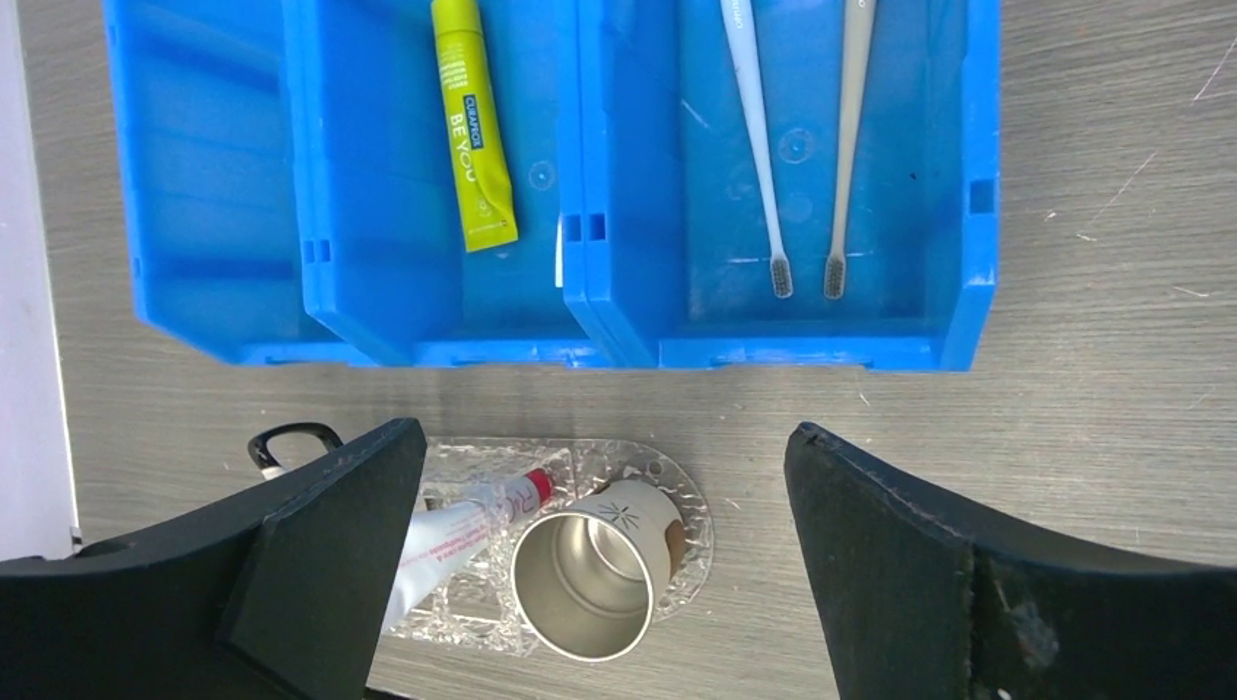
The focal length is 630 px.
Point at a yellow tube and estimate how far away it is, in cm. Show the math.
Pixel: (483, 181)
Endpoints: (448, 126), (496, 119)
Size in the image = sqrt((496 - 448)^2 + (126 - 119)^2) = 49 px
Physical size ≈ 2.9 cm
Distance from the camera = focal length * physical size / size in the image = 630 * 2.9 / 49 = 37.3 cm
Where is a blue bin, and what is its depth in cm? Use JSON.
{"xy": [667, 255], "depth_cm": 33.0}
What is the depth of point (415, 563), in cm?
29.1
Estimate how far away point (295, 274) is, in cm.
47.1
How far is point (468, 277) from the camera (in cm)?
41.4
